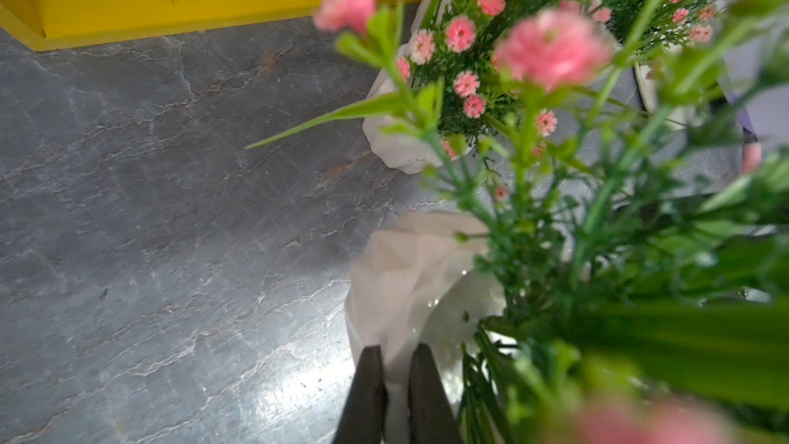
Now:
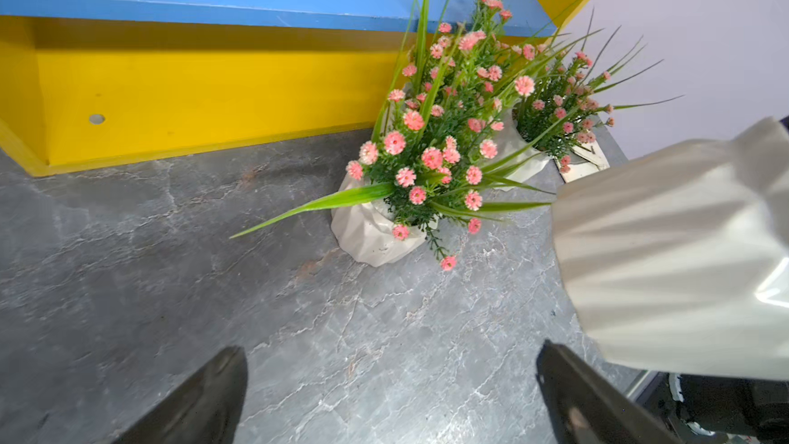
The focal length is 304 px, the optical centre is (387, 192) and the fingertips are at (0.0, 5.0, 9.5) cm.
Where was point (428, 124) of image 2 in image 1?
[505, 6]
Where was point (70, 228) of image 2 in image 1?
[87, 113]
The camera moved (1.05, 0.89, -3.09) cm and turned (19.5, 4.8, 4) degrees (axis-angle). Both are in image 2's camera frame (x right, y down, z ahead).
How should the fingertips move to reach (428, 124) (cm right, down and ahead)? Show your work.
Match in image 1: (505, 6)
Lens distortion: small
Without the rotation = (505, 6) rotated by (-19.5, -4.8, -4) degrees = (455, 125)
Parallax in x = 455 - 428 = 27 px
Pixels from centre = 455 - 387 = 68 px
Depth = (focal length * move right - pixels from centre * move ahead) / parallax = (304 * 1.05 - 68 * (-3.09)) / 27 = (319.2 - (-210.12)) / 27 = 529.32 / 27 = 19.6 cm
Right of the camera: about 2.7 cm
Down from the camera: about -4.1 cm
Offset = (right, down, depth) - fingertips = (2.7, -4.1, 19.6) - (0.0, 5.0, 9.5) = (2.7, -9.1, 10.1) cm
Would closing now pinch that exact spot? no
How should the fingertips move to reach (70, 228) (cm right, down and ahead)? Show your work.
Match in image 1: (87, 113)
Lens distortion: small
Without the rotation = (87, 113) rotated by (-19.5, -4.8, -4) degrees = (37, 239)
Parallax in x = 37 - 70 = -33 px
Pixels from centre = 37 - 387 = -350 px
Depth = (focal length * move right - pixels from centre * move ahead) / parallax = (304 * 1.05 - (-350) * (-3.09)) / (-33) = (319.2 - 1081.5) / (-33) = -762.3 / (-33) = 23.1 cm
Right of the camera = (x - centre x) * depth / focal length = (70 - 387) * 23.1 / 304 = -24.1 cm
Down from the camera = (y - centre y) * depth / focal length = (228 - 192) * 23.1 / 304 = 2.7 cm
Offset = (right, down, depth) - fingertips = (-24.1, 2.7, 23.1) - (0.0, 5.0, 9.5) = (-24.1, -2.3, 13.6) cm
Would closing now pinch that exact spot? no
